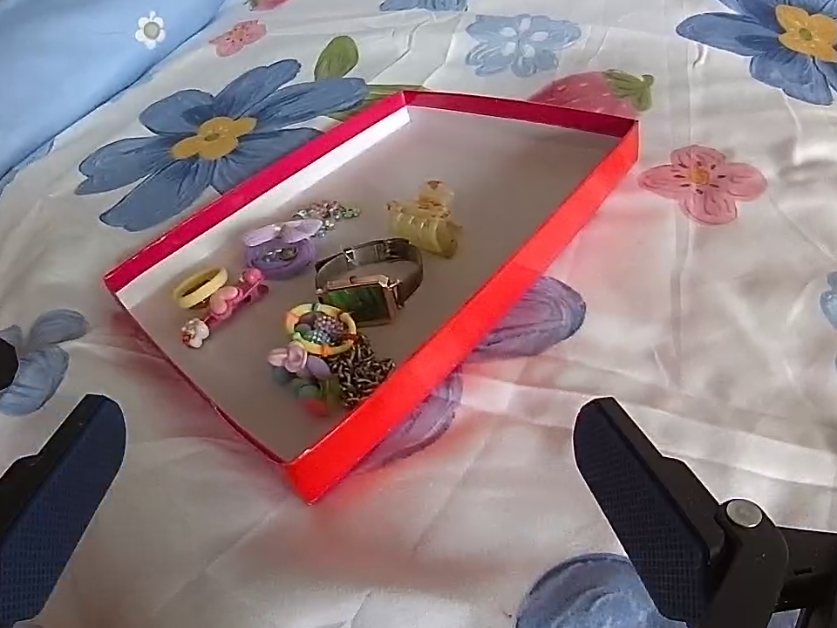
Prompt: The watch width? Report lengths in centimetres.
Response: Roughly 5.2 cm

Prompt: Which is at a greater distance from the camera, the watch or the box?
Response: The box

